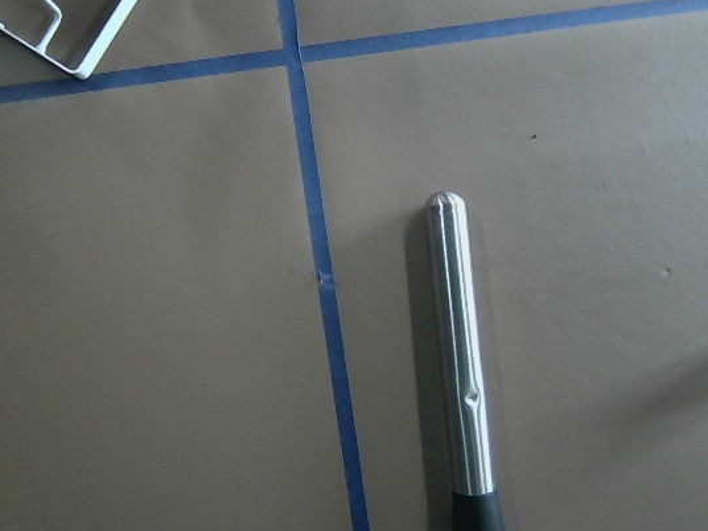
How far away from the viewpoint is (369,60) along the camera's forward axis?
36.4 cm

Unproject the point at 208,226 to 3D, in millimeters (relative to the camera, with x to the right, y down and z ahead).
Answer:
(-86, -23, 360)

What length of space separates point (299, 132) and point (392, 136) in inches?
2.20

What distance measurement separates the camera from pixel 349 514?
1.215 feet

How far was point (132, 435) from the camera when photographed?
0.361 metres

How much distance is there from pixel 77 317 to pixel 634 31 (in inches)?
14.75

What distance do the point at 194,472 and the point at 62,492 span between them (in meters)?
0.078

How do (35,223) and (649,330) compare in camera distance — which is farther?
(649,330)

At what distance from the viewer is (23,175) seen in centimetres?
35.2

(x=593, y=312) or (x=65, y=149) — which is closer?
(x=65, y=149)

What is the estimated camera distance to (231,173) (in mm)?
360

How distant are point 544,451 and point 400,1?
283mm

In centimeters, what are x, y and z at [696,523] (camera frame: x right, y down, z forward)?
(21.0, 15.9, 38.4)

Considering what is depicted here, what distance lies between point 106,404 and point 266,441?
96mm

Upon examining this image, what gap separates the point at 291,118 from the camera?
0.362 meters

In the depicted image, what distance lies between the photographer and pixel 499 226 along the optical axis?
1.218ft

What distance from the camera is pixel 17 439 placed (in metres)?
0.356

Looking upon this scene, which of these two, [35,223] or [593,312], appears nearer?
[35,223]

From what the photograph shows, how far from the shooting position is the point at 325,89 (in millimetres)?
362

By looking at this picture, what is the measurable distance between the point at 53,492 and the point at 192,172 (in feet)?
0.673

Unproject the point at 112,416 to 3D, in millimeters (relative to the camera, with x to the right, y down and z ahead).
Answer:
(-142, 89, 359)
